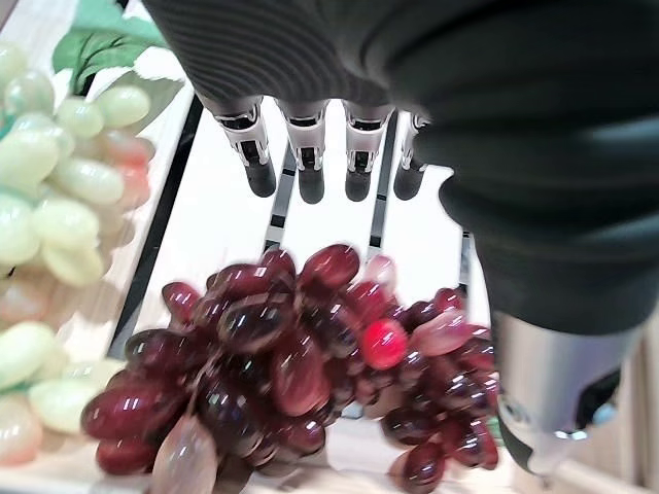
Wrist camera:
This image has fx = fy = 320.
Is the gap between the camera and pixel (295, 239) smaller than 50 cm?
yes
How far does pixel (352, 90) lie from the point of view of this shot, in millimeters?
80 mm
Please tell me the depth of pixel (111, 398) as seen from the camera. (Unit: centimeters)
13.1 cm
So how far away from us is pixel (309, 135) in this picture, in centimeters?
13.2 cm
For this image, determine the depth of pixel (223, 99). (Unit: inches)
3.6 in
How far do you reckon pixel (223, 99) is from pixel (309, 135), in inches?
1.8 in
